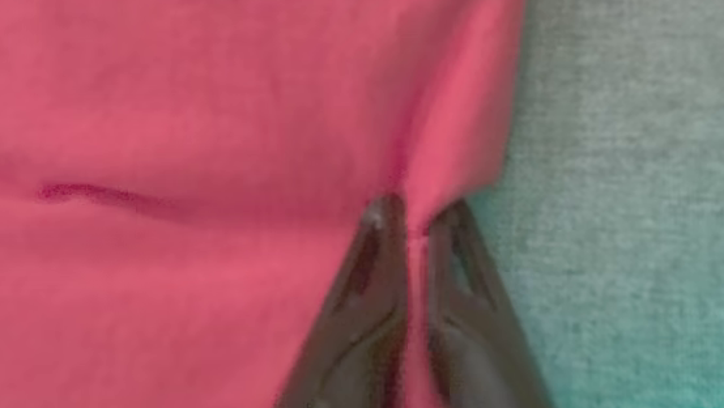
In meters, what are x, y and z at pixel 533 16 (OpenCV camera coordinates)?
(0.028, -0.031, 0.102)

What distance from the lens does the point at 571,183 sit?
9.3 cm

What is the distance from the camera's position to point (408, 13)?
0.086 meters

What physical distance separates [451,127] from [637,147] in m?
0.029

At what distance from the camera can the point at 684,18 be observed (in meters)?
0.093

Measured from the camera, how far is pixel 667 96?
91 mm

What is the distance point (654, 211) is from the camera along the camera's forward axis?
8.8cm

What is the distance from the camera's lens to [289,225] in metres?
0.093

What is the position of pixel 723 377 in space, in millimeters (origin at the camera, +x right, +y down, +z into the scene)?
(47, 22, 81)

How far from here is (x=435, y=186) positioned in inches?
3.32

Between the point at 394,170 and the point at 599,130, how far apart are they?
32 millimetres

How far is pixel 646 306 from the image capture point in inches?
3.38

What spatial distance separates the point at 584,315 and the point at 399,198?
0.031 meters

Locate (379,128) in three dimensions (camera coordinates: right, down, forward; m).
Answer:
(0.002, -0.010, 0.088)

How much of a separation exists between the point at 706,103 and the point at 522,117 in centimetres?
2.7

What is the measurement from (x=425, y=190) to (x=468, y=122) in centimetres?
1.1

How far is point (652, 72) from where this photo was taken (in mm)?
93
